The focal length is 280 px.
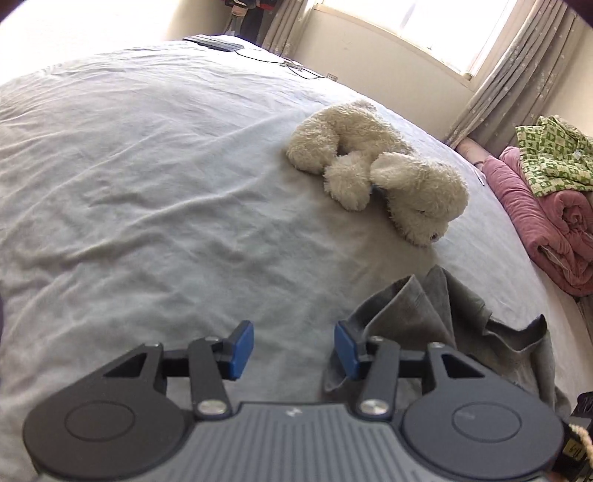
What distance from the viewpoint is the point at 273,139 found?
40.6 centimetres

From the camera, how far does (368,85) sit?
1.865 meters

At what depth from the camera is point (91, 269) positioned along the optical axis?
171 mm

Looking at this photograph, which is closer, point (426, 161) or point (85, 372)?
point (85, 372)

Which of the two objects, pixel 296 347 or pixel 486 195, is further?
pixel 486 195

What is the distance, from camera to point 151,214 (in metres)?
0.222

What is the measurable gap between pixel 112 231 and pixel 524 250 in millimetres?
988

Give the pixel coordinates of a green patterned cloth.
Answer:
(552, 159)

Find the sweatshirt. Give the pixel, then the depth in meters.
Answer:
(426, 312), 0.188 meters

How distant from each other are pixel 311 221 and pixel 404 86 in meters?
2.173

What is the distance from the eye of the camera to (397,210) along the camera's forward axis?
1.162 feet

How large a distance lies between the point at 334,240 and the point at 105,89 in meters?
0.518

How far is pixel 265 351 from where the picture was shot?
0.190m

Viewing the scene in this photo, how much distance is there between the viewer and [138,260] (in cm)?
19.2

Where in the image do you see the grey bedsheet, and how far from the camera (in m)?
(148, 167), 0.264 m

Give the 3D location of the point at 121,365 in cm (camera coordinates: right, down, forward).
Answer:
(-5.7, 3.5, 7.5)

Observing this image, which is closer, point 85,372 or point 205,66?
point 85,372

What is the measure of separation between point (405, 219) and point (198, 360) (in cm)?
33.8

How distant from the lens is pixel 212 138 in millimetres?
346

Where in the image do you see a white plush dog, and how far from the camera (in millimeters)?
(374, 167), 341 millimeters

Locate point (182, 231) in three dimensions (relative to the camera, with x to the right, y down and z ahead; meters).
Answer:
(-0.096, -0.026, 0.226)
